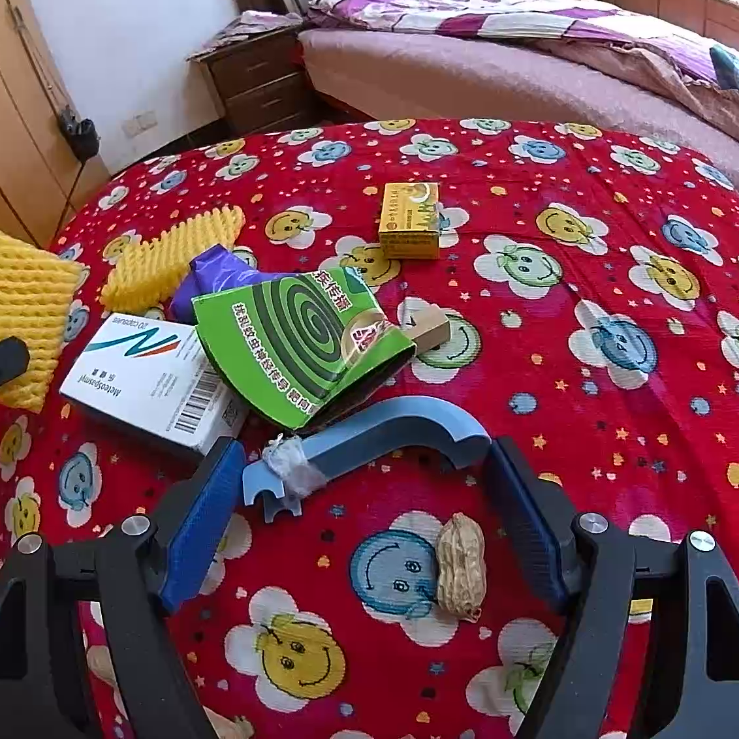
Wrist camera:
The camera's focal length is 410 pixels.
If the purple wrapper and the tan block at pixel column 428, row 331 swapped places, would the purple wrapper end up farther right in the picture? Yes
With image x growing to the right, if the target is the purple wrapper and the gripper is at the peanut, is the error (target x minus gripper x) negative or positive? Negative
Suppose the right arm holds the peanut and the left arm holds the white medicine box at pixel column 150, row 380, each across its width. Which arm has its fingers farther apart, right arm or left arm? Left arm
